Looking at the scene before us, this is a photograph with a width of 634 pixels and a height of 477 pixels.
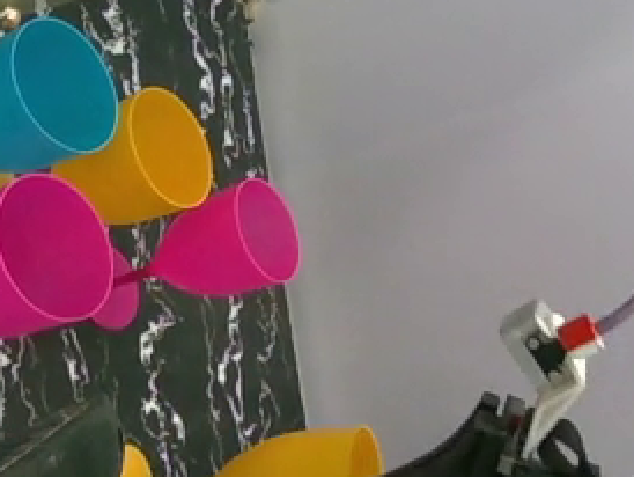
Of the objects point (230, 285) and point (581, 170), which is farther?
point (581, 170)

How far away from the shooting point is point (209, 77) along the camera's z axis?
1.000 metres

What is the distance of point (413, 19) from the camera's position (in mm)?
1051

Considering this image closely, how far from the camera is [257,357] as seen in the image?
93.0 cm

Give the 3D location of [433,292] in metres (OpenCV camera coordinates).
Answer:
(0.128, 0.059, 0.982)

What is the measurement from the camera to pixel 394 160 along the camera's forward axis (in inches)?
40.62

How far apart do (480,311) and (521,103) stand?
0.745ft

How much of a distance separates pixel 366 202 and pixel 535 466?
0.601m

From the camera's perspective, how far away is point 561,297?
903 mm

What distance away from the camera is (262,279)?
0.686 meters

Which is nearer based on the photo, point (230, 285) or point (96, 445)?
point (96, 445)

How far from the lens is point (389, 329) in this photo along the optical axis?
3.284 ft

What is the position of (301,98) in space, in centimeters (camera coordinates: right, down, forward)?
(-1.6, -16.7, 110.7)

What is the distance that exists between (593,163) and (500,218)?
112 mm

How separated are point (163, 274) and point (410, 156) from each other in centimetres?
39.2

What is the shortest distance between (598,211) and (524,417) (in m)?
0.489

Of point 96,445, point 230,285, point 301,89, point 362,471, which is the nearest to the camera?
point 96,445

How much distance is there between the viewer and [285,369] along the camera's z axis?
0.973m

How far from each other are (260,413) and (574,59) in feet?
1.603

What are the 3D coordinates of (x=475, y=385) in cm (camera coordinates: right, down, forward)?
(16.7, 15.4, 93.8)

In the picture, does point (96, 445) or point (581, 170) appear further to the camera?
point (581, 170)

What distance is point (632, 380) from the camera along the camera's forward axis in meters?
0.852

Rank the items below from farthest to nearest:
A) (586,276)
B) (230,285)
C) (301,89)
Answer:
(301,89) → (586,276) → (230,285)
